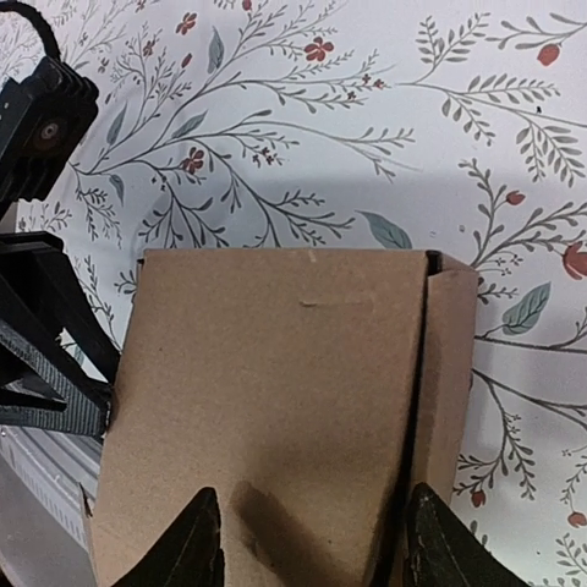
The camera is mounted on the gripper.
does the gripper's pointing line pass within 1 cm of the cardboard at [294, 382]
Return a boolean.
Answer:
false
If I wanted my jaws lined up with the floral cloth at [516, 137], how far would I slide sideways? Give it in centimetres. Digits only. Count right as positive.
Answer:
+8
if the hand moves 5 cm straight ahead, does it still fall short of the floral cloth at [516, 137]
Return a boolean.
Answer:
true
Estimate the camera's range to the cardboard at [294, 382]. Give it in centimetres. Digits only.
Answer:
10
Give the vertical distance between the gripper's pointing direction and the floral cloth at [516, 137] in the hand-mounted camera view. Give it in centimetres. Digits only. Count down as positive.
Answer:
-8
